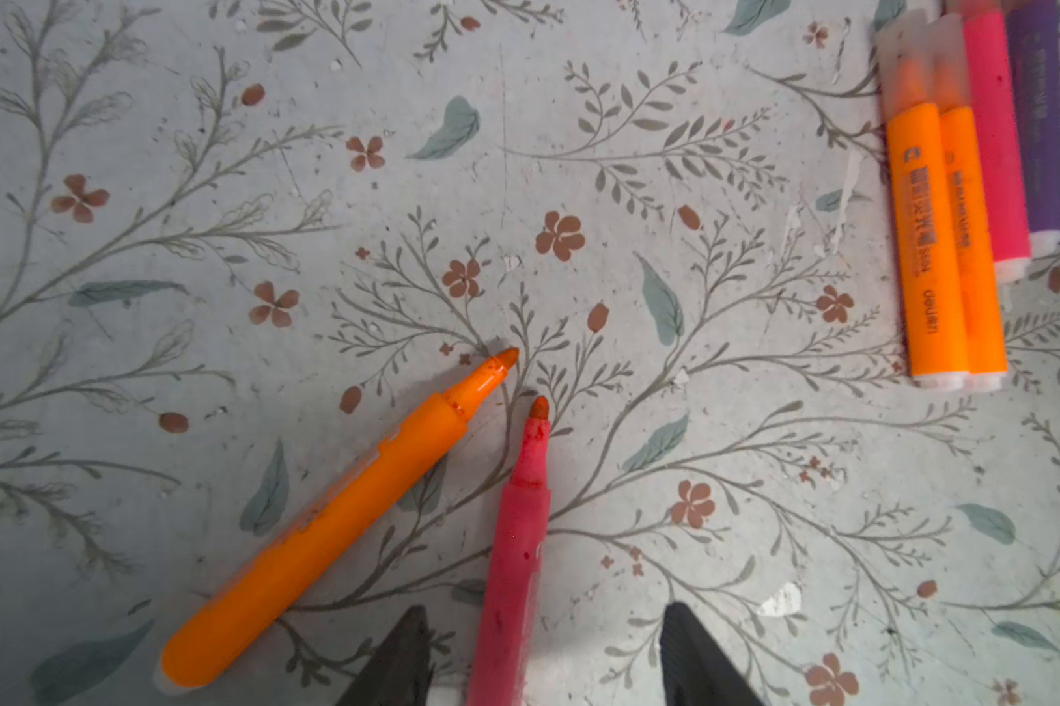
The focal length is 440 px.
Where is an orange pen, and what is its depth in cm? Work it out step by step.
Pixel: (203, 648)
Opposite edges: (317, 497), (358, 538)
Apparent span = √((358 - 317)² + (538 - 497)²) = 58 px
True span ≈ 1.5 cm
Depth = focal length · true span / apparent span = 440 · 1.5 / 58 = 11.4 cm
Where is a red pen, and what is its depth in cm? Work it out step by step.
Pixel: (494, 694)
Opposite edges: (488, 581), (536, 588)
Apparent span = √((536 - 488)² + (588 - 581)²) = 49 px
True span ≈ 1.4 cm
Depth = focal length · true span / apparent span = 440 · 1.4 / 49 = 12.6 cm
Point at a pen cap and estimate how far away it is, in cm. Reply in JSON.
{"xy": [906, 67], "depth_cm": 16.6}
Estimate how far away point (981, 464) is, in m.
0.164
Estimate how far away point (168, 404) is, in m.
0.128
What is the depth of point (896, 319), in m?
0.165
